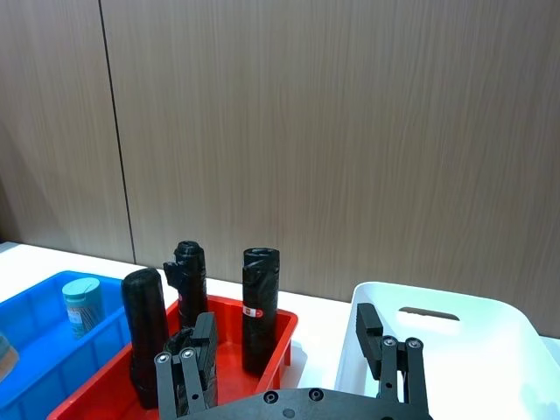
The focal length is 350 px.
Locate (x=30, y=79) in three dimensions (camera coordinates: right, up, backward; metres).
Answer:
(-0.488, 0.259, -0.672)

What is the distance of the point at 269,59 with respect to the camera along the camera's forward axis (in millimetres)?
537

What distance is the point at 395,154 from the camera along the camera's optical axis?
523 millimetres

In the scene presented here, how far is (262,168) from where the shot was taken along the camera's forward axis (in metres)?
0.594

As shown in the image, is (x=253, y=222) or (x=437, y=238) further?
(x=253, y=222)

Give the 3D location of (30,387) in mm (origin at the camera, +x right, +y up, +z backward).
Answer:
(-247, -176, -340)

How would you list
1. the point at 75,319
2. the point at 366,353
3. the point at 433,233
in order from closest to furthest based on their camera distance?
the point at 366,353, the point at 75,319, the point at 433,233

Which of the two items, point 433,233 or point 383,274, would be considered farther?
point 383,274

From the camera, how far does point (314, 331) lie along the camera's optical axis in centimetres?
54.5

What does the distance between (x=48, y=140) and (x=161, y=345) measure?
0.557 m

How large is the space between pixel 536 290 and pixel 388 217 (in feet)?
0.804

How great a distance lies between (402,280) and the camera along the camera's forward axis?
57.9 centimetres

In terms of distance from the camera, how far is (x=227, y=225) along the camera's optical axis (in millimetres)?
647

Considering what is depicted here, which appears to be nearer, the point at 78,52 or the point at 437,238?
the point at 437,238

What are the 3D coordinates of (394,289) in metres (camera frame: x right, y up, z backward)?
(0.152, -0.103, -0.450)

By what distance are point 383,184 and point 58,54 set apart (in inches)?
25.05

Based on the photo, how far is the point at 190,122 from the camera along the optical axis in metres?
0.608

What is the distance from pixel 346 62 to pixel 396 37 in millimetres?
74

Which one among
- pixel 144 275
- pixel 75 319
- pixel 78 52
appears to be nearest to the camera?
pixel 144 275

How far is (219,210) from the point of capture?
643mm

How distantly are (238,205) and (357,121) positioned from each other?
0.253 meters

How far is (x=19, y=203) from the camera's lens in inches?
30.82

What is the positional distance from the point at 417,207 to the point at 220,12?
43.6 centimetres
